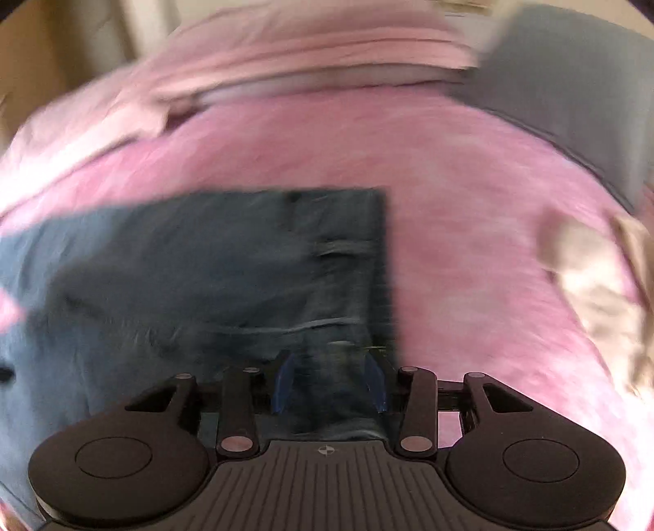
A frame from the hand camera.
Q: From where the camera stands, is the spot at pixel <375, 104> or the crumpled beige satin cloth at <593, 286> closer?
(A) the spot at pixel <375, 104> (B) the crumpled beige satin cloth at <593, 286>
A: B
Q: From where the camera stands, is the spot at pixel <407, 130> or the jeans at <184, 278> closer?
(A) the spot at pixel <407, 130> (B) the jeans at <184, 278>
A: B
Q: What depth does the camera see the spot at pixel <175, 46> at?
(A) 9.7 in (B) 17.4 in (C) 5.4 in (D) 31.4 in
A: B
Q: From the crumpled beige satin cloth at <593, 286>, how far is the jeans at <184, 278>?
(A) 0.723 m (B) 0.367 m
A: B
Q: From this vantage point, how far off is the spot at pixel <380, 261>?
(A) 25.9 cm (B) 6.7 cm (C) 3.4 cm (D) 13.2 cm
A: A
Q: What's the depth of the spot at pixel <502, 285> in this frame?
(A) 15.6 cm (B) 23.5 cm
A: B
